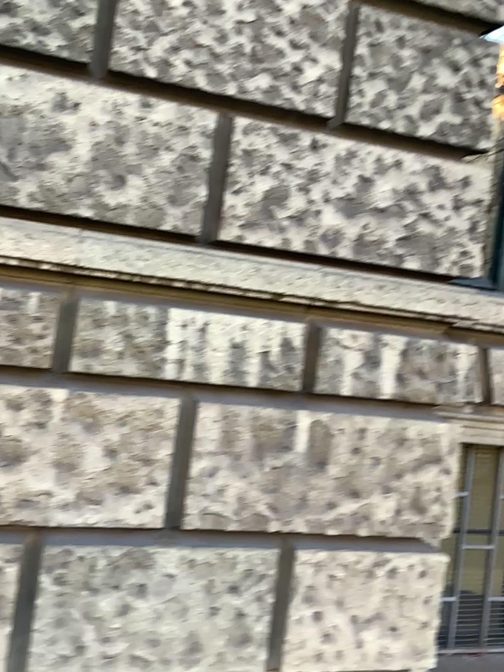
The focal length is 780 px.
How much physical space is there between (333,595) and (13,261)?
5.48 ft

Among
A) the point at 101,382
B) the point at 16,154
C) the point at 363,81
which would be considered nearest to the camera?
the point at 16,154

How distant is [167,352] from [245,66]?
3.44ft

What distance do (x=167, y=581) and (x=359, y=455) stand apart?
2.67 feet

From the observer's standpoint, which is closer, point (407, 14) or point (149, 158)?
point (149, 158)

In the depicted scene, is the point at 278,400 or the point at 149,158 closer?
the point at 149,158

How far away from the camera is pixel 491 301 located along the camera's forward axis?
10.2 ft

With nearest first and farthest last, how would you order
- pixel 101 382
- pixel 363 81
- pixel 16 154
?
pixel 16 154 < pixel 101 382 < pixel 363 81

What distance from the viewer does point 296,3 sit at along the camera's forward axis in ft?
9.00

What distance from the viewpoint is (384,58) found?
9.39 feet

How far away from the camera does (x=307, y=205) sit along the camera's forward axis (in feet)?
9.29

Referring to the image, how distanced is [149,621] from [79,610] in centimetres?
24

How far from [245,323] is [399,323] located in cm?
63

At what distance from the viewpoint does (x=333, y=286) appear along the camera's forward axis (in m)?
2.87

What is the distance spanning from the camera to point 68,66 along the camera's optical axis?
8.33 ft

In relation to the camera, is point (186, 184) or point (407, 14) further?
point (407, 14)

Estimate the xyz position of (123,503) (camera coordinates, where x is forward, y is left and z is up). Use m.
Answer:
(2.70, 0.43, -0.56)

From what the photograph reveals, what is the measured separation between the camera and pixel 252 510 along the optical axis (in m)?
2.85

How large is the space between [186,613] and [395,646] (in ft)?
2.79

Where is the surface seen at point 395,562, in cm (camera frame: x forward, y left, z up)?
(302, -55, -85)

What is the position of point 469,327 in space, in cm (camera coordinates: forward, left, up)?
(315, -88, 4)

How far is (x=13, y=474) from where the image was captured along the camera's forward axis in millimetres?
2582

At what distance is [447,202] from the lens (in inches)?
117
